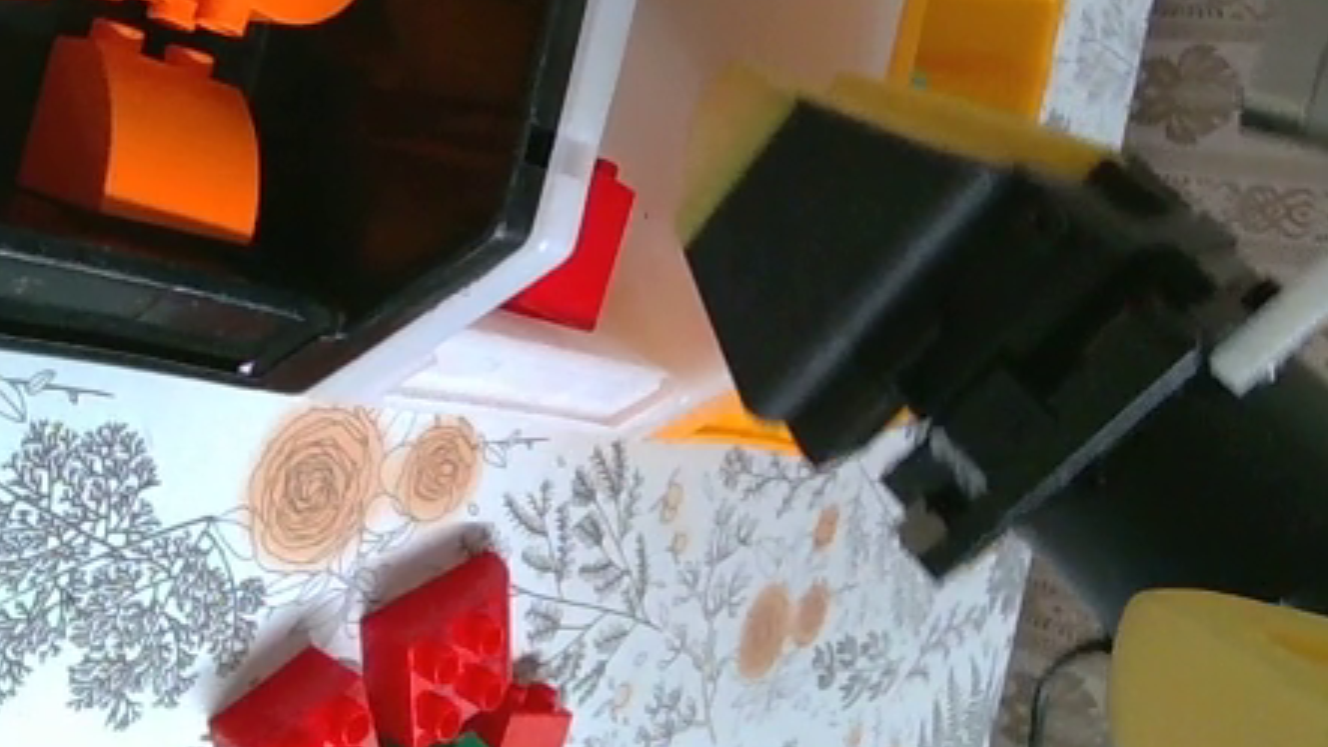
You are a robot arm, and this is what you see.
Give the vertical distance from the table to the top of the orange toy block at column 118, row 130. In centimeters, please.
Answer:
Its top is 3.4 centimetres up.
